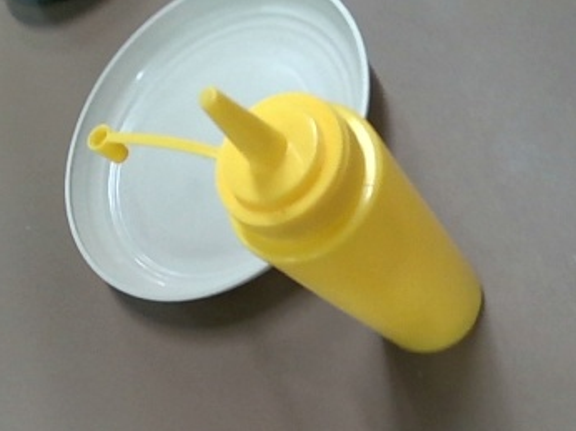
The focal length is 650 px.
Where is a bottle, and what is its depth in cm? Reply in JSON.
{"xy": [318, 198], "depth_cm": 15.7}
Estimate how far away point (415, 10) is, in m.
0.337
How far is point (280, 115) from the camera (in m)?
0.165
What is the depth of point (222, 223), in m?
0.353
